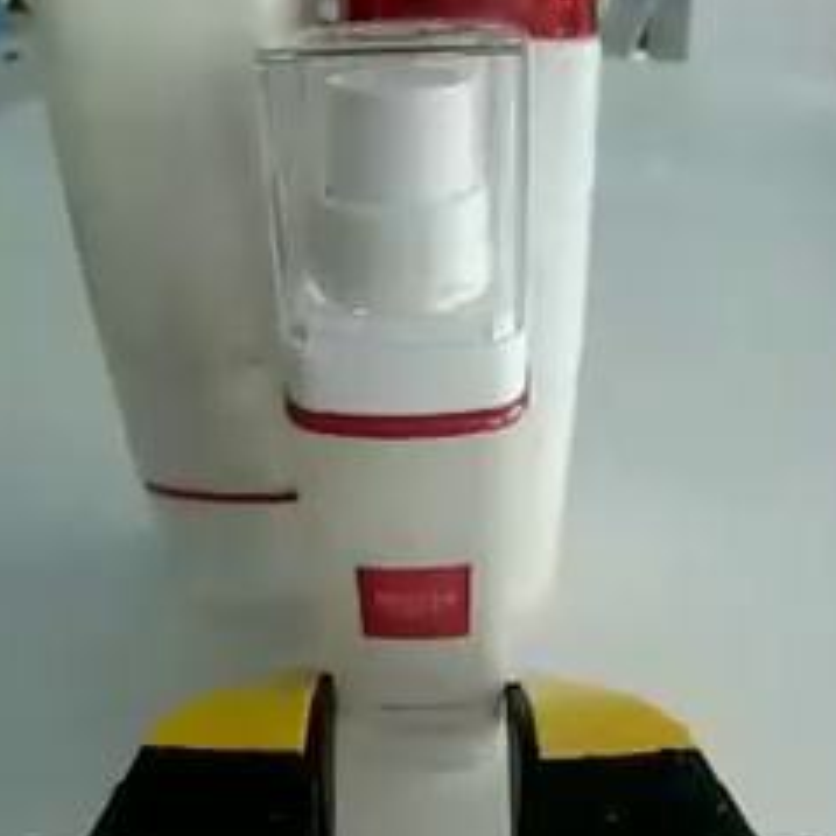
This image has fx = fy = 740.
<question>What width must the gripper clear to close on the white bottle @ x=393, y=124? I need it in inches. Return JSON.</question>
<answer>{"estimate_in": 1.1}</answer>
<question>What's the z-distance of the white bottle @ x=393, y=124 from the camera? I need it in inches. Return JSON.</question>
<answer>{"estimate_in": 2.9}</answer>
